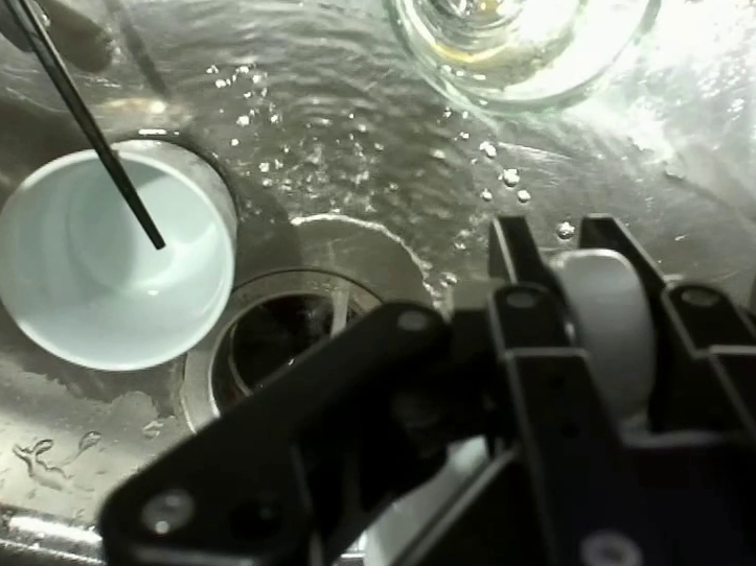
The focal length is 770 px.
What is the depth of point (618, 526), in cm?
7.2
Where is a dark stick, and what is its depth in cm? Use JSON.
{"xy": [79, 114], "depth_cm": 27.0}
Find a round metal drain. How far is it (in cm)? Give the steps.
Pixel: (293, 307)
Opposite edges: (183, 382), (338, 276)
Size in pixels = √((338 - 183)² + (382 - 276)²) = 188 px
Physical size ≈ 9.1 cm
Distance = focal length · physical size / size in pixels = 770 · 9.1 / 188 = 37.3 cm
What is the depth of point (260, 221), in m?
0.365
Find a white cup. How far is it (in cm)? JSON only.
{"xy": [116, 302], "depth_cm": 33.6}
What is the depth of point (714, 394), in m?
0.098
